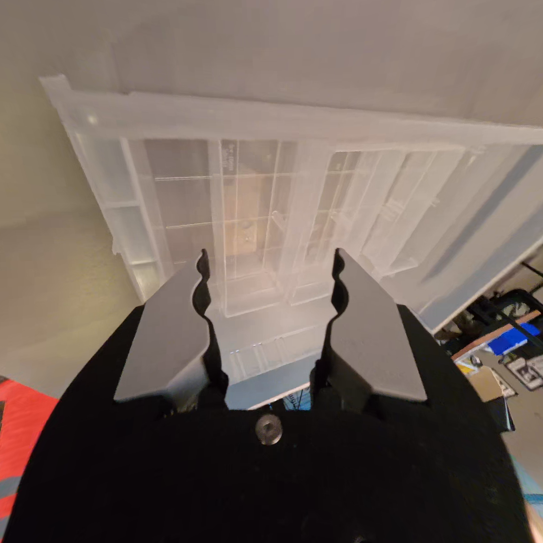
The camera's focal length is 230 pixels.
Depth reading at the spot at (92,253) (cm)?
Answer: 15.4cm
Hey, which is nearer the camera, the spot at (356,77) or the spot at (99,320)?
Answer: the spot at (356,77)
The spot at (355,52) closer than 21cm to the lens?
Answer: yes
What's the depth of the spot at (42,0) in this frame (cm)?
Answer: 8.3cm
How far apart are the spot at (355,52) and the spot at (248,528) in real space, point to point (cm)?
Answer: 20.0cm
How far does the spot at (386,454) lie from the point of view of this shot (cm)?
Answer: 4.6cm
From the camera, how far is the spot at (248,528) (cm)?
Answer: 3.7cm
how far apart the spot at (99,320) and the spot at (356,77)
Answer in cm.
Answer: 26.4cm
